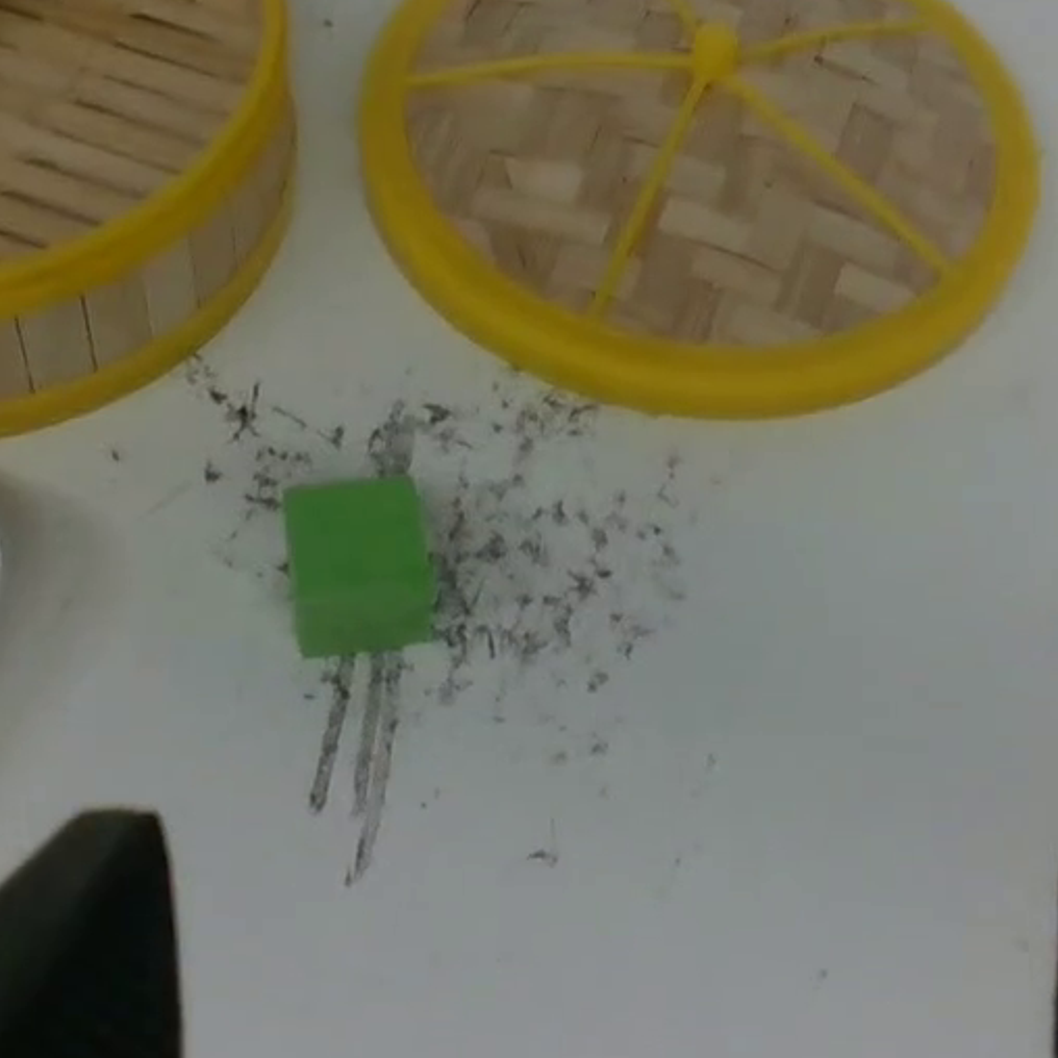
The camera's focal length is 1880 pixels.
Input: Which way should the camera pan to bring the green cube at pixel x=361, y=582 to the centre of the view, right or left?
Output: left
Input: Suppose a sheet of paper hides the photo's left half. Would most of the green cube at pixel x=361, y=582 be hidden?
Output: yes
